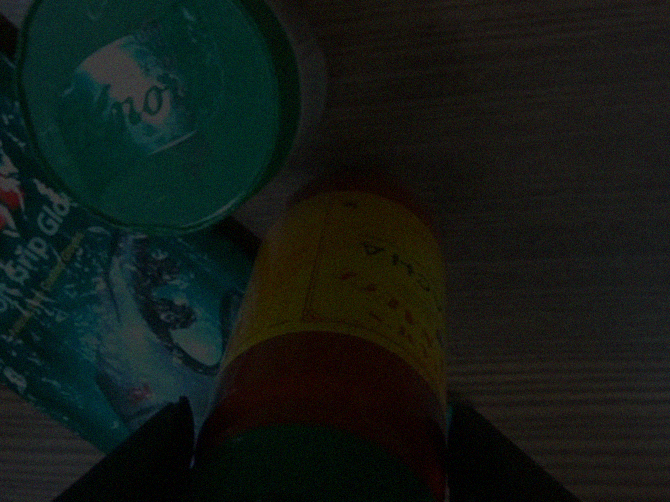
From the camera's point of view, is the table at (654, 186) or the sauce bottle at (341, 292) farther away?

The table

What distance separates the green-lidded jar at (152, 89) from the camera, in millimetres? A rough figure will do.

122 mm

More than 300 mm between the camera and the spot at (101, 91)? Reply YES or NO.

NO

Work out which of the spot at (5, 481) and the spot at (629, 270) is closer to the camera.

The spot at (629, 270)

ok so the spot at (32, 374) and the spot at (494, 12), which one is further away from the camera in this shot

The spot at (32, 374)

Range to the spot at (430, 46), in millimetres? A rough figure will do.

189 mm

